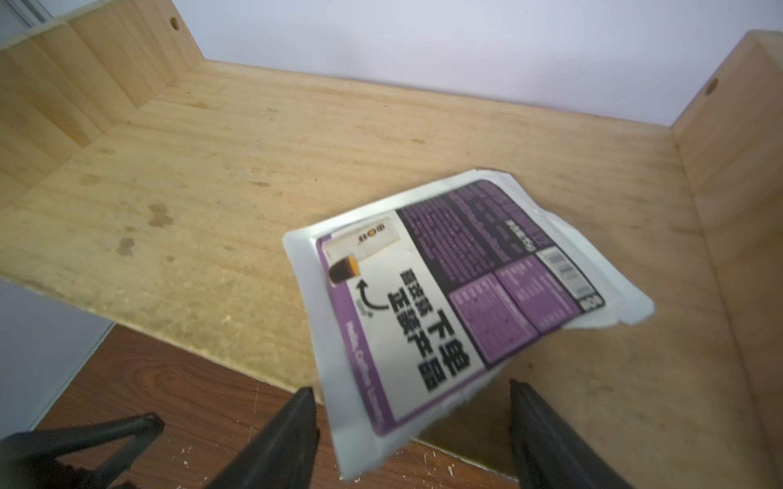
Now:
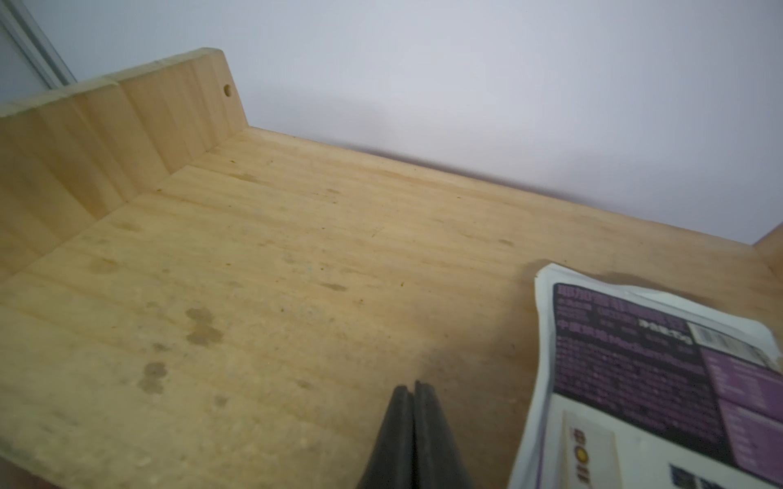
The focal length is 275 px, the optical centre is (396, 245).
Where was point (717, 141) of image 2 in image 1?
out of view
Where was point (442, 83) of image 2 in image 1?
out of view
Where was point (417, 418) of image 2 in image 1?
on the gripper
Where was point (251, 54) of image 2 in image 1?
out of view
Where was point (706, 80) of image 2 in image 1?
out of view
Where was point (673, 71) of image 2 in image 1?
out of view
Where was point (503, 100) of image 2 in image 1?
out of view
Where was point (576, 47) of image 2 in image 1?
out of view
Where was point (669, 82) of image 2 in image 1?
out of view
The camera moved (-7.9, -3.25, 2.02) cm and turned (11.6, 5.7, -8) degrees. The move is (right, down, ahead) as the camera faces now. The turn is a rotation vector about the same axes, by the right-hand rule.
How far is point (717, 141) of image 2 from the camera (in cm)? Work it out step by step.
In image 1: out of view, so can't triangulate
Depth by eye ≈ 27.3 cm
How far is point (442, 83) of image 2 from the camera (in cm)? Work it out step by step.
In image 1: out of view, so can't triangulate
Depth by eye ≈ 30.7 cm
